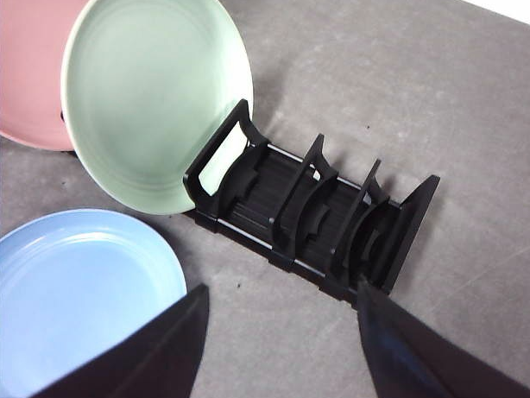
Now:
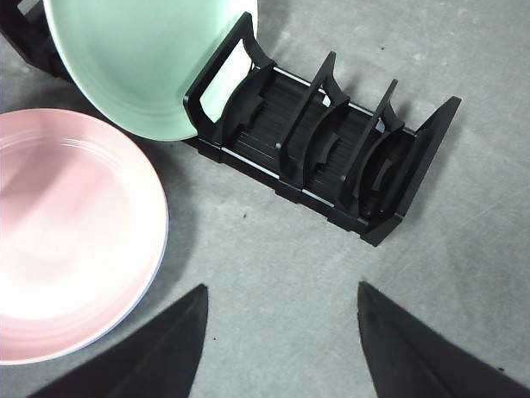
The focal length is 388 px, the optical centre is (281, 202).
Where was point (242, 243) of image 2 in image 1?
[236, 313]
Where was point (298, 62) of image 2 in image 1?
[290, 139]
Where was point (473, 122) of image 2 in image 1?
[455, 194]
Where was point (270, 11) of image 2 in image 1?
[265, 94]
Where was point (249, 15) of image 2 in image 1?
[246, 101]
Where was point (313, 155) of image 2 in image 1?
[305, 226]
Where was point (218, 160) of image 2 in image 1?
[214, 230]
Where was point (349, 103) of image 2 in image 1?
[337, 177]
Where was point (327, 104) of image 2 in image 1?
[317, 178]
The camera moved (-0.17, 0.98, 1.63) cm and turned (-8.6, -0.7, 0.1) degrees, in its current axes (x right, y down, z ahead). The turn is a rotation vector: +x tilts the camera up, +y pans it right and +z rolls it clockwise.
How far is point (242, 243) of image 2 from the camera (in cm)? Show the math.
Match in image 1: (236, 313)
Lens distortion: small
With the camera's turn undone = (236, 313) rotated by (8.6, 0.7, -0.1) degrees = (242, 252)
Disparity in y = 252 - 243 = 9 px, too small to triangulate
Depth ≈ 34.8 cm
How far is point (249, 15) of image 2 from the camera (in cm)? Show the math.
Match in image 1: (246, 101)
Lens distortion: small
With the camera's turn undone = (246, 101) rotated by (8.6, 0.7, -0.1) degrees = (249, 36)
Disparity in y = 36 - 15 = 21 px
Pixels from centre = 36 - 202 = -166 px
Depth = (focal length * move down - pixels from centre * move ahead) / disparity = (388 * 0.98 - (-166) * 1.63) / 21 = (380.24 - (-270.58)) / 21 = 650.82 / 21 = 31.0 cm
